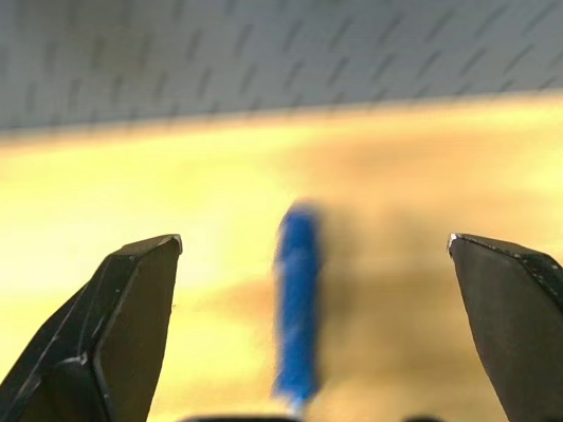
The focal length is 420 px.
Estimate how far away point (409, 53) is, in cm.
21.8
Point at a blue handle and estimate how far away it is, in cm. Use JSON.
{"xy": [297, 313], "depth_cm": 18.4}
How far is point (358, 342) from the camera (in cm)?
19.0
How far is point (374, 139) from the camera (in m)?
0.252
